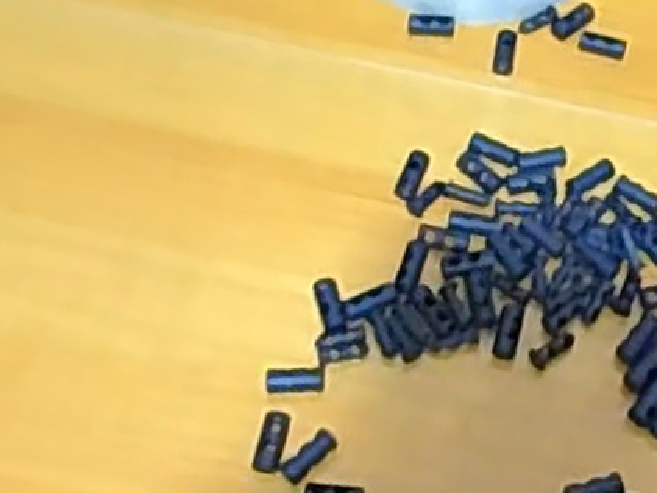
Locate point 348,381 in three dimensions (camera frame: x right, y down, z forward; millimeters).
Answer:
(8, 43, 411)

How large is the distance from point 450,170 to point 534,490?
0.120m

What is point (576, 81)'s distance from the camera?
1.528 feet

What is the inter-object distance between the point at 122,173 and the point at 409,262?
111mm

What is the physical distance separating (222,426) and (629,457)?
129mm

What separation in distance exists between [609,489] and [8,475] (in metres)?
0.187

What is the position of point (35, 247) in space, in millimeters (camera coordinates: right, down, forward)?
(-100, -1, 448)

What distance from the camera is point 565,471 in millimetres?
393

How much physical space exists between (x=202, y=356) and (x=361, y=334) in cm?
5.2

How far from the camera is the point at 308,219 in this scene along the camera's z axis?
1.454 ft

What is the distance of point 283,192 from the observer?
0.451 m

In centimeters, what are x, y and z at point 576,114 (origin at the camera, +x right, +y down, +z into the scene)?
(9.3, -4.9, 45.6)

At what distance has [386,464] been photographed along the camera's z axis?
0.397 metres

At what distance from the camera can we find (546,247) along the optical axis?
1.407 ft

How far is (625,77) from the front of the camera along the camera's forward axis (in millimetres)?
466

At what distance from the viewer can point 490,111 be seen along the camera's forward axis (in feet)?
1.503

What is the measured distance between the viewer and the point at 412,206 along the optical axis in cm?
44.1

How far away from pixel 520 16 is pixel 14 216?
203 millimetres
